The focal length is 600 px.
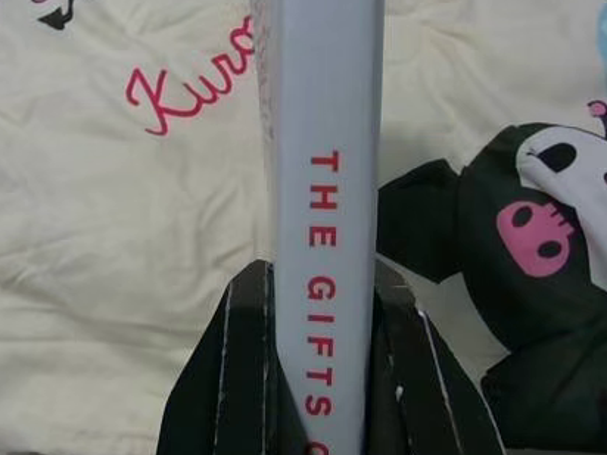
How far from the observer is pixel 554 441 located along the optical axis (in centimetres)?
29.9

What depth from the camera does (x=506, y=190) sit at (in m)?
0.32

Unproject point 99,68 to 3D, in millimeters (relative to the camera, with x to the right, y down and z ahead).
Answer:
(-124, -96, 360)

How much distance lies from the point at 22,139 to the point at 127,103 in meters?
0.07

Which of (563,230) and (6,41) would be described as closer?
(563,230)

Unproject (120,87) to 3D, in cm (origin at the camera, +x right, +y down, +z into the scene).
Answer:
(-10.9, -8.2, 35.3)

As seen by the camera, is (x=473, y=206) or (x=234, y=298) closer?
(x=234, y=298)

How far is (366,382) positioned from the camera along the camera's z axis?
7.6cm

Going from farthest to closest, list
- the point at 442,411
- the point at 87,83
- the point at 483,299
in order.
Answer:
the point at 87,83, the point at 483,299, the point at 442,411

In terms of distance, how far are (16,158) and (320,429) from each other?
0.32 m

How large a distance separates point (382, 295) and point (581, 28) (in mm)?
328

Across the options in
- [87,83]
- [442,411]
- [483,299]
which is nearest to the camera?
[442,411]

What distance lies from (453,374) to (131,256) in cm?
26.6

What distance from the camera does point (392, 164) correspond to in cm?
33.0

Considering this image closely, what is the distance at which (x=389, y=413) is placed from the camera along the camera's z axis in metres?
0.07

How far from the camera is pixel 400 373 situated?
0.233 feet

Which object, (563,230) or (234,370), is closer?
(234,370)

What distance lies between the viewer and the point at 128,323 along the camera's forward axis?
319 mm

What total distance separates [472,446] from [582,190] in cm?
28.2

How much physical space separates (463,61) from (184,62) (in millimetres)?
163

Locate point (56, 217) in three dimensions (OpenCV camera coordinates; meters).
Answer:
(-0.135, -0.005, 0.324)

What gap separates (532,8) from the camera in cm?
35.7

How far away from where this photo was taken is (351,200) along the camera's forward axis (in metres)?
0.07
